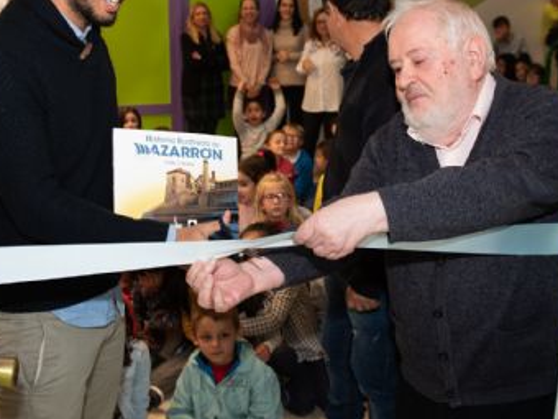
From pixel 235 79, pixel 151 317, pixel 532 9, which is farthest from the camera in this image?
pixel 532 9

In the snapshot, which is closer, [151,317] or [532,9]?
[151,317]

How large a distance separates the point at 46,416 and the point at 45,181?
0.60 m

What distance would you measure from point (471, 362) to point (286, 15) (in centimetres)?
643

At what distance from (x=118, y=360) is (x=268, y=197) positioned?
185 cm

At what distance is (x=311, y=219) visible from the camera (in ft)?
4.82

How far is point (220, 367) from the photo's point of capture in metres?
3.18

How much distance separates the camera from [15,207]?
5.53 ft

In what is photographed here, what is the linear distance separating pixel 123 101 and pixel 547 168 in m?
6.62

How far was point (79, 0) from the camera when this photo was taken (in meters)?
1.78

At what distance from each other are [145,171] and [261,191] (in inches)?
82.4

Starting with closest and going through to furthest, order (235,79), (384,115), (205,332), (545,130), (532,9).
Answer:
(545,130), (384,115), (205,332), (235,79), (532,9)

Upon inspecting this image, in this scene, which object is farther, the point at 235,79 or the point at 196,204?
the point at 235,79

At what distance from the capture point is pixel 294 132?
5.75 meters

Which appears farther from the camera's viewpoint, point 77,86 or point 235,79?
point 235,79

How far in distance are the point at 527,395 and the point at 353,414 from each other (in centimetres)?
165

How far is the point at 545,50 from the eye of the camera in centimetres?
918

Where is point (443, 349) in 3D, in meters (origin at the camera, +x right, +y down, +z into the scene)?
(0.38, 0.32, 1.72)

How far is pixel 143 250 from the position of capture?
1.55 meters

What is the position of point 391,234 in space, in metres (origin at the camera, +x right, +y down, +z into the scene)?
(0.22, 0.05, 1.43)

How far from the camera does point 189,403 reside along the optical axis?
3.24 metres

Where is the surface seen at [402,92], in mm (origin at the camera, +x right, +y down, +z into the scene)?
(289, -273, 1697)

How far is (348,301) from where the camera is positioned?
284 centimetres
